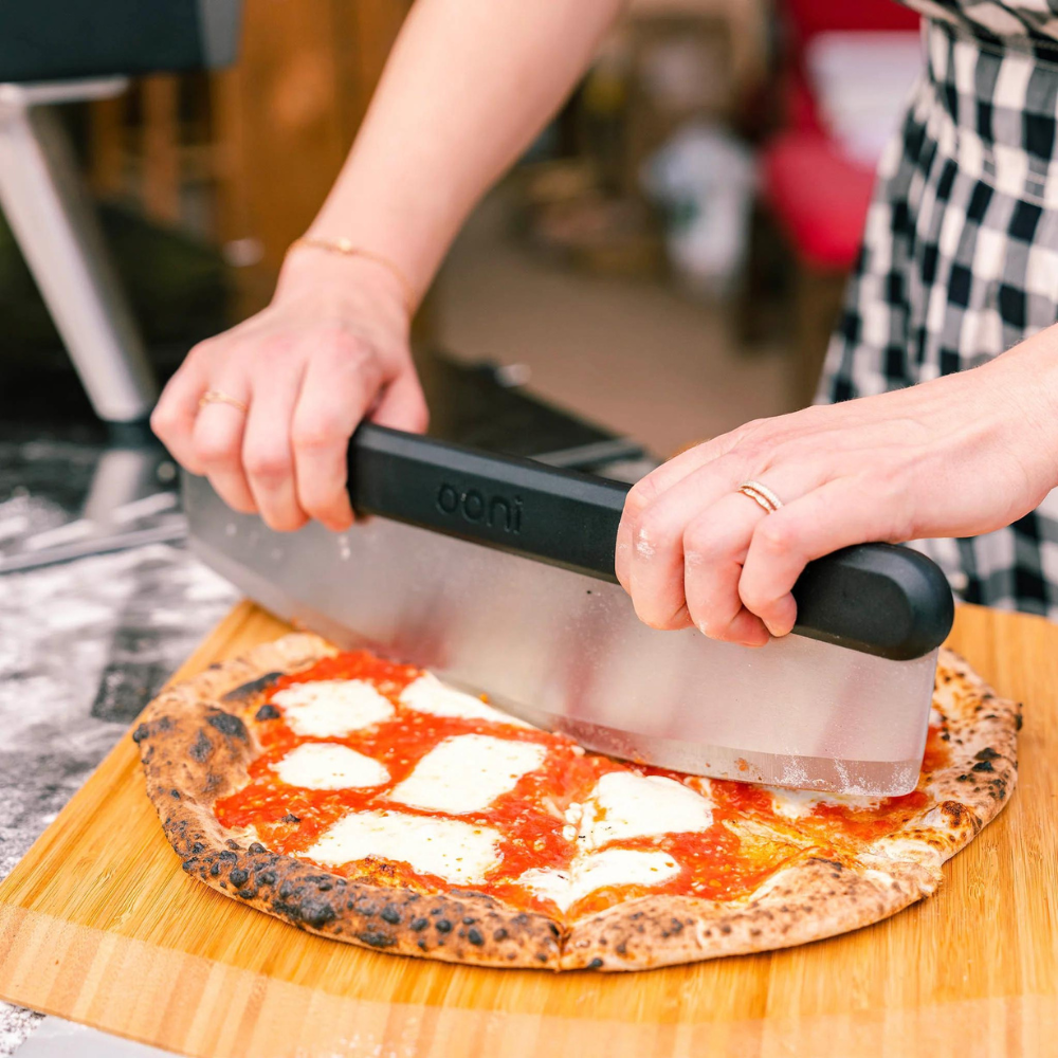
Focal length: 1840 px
Operator: Say whether pixel (571, 604) is located less than 42cm from the camera that shot this. Yes or no?
Robot: no
Operator: What is the distance between the camera and the melted mozzarella cheese at (411, 843) (cm)? Number only.
Robot: 64.5
Operator: Give me the depth of the gold bracelet. In cm, please. Number only.
Robot: 78.7
Operator: What's the z-distance of the pizza at (532, 818) from the camera (cm)? Number only.
Robot: 66.2
Operator: Along the viewing direction, how far away is the rocker pizza cutter (cm)? Number only.
Robot: 69.4
Operator: What's the z-distance of pixel (372, 545) from the camera (cm)? Number only.
Robot: 75.4
Operator: Quick sanity check: pixel (481, 622) more than 48cm out from the camera? Yes or no?
Robot: yes
